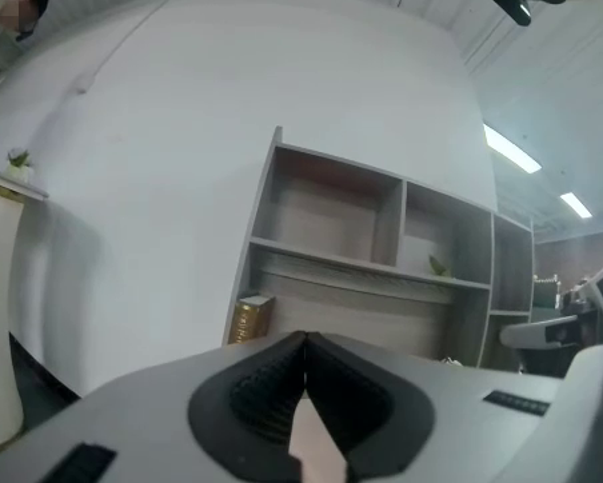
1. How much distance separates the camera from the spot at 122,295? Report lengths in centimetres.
Approximately 45.5 cm.
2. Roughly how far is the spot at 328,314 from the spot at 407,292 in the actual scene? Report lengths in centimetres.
Approximately 22.3 cm.
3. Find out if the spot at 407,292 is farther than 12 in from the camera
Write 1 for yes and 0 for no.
1
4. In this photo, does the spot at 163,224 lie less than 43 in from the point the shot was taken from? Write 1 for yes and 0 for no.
1
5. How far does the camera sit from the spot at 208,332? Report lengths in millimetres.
Approximately 468 mm.
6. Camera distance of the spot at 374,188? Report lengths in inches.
Approximately 19.5 in.
